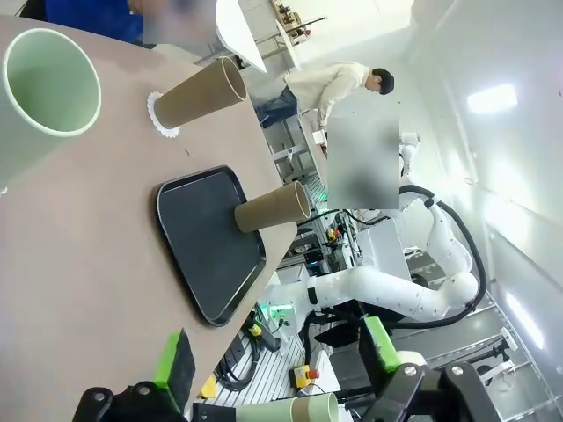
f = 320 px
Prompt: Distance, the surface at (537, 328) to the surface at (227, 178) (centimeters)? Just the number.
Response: 388.5

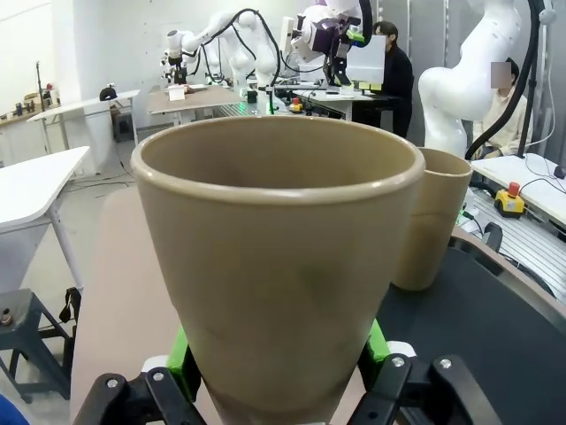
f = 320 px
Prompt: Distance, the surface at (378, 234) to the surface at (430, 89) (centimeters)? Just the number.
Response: 75.3

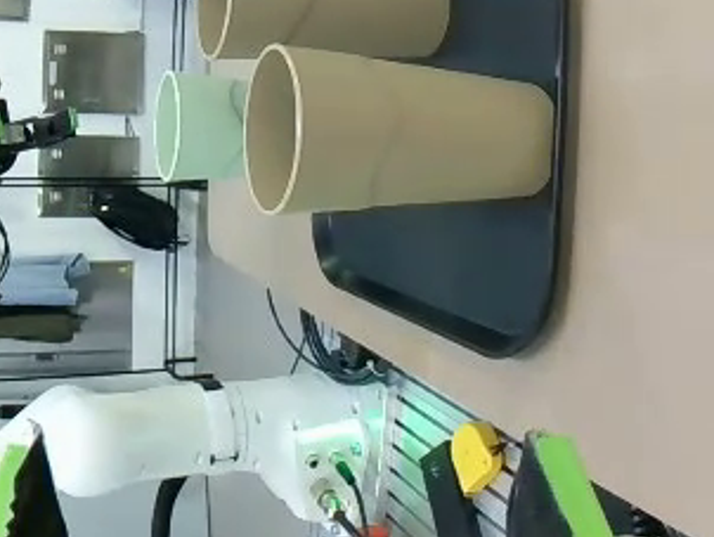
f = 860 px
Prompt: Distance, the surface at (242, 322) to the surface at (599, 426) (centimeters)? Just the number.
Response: 333.9

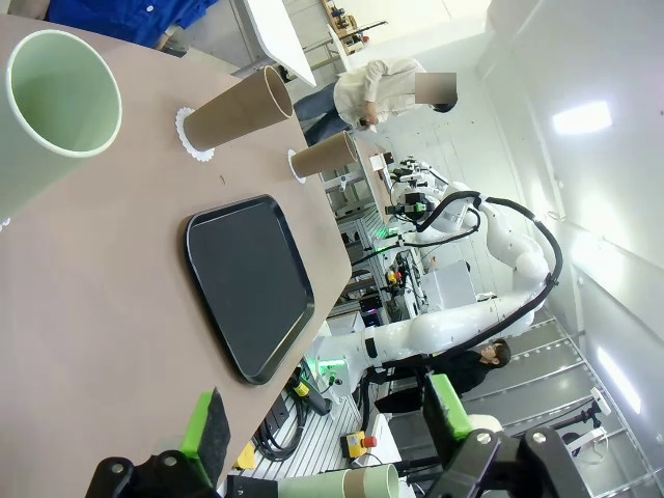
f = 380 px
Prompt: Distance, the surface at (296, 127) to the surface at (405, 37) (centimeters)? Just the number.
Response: 336.6

